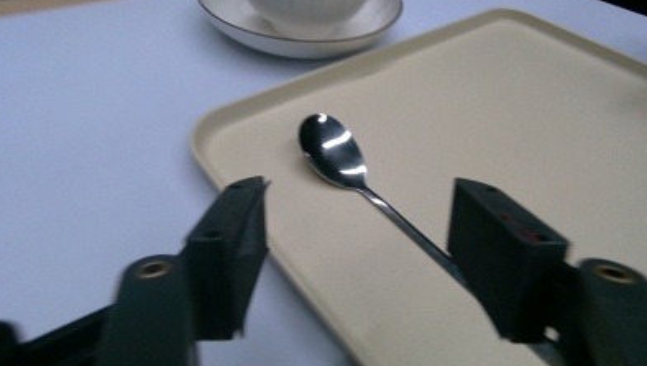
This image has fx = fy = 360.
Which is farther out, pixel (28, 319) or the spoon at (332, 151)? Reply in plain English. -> Looking at pixel (28, 319) and the spoon at (332, 151), the one further back is the spoon at (332, 151).
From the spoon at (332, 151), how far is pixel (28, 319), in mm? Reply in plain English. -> Pixel (28, 319) lies at a distance from the spoon at (332, 151) of about 162 millimetres.
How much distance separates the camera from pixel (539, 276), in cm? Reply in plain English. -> Pixel (539, 276) is at a depth of 6.9 centimetres.
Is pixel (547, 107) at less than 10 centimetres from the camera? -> no
